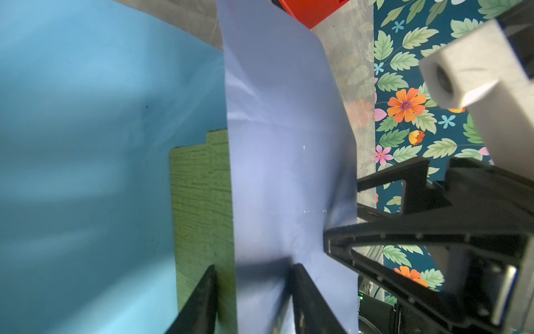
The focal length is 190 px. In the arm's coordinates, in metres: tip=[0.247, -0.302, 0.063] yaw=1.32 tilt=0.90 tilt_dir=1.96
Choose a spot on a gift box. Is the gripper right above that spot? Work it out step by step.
Gift box: pixel (199, 202)
Where the gripper would land: (255, 276)
Offset right in the picture ≈ -0.023 m
Offset up in the picture ≈ 0.035 m
Picture right, in the arm's axes = (cos(yaw), sin(yaw)) = (cos(1.32), sin(1.32)) = (0.248, 0.969)
Picture up, in the arm's axes = (-sin(yaw), cos(yaw)) = (-0.969, 0.248)
Move = offset right × picture right + offset up × picture up = -0.023 × (0.248, 0.969) + 0.035 × (-0.969, 0.248) = (-0.040, -0.014) m
Target = tip + move = (0.247, -0.302) + (-0.040, -0.014) = (0.207, -0.316) m
Length of the move = √((-0.040)² + (-0.014)²) = 0.042 m
Lined up (within 0.02 m)? 0.042 ≥ 0.02, so no
